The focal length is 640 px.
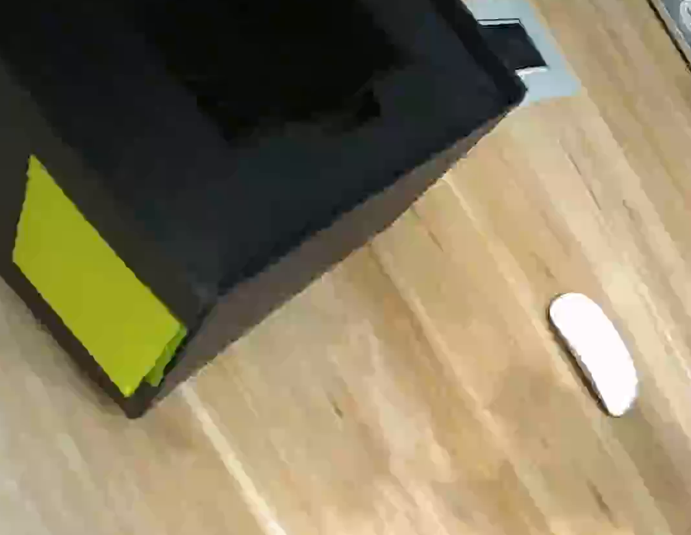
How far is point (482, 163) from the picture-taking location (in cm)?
54.7

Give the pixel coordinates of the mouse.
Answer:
(590,354)

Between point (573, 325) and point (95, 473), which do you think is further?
point (573, 325)

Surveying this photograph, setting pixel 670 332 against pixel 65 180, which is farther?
pixel 670 332

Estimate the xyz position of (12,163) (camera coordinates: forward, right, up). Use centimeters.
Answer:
(24.8, -12.0, 3.9)

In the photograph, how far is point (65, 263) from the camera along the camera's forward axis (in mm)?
257

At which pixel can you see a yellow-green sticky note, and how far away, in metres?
(92, 285), 0.251 metres

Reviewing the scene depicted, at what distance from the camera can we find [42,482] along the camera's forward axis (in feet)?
1.00

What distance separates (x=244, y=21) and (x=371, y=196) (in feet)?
0.29

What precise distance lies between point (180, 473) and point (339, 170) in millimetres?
177

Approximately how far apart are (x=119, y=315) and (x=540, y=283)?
0.36 meters

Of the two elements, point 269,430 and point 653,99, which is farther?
point 653,99

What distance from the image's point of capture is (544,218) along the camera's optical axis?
55.6cm

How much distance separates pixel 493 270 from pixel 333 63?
24.9 centimetres

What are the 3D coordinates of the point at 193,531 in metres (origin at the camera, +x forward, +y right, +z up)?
(0.321, -0.082, -0.131)

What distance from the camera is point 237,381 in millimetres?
368

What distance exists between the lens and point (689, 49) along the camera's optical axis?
853 millimetres

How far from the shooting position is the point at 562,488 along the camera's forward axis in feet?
1.43

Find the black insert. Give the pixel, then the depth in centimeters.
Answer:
(286, 26), 29.5 centimeters

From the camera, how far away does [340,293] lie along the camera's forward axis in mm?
424
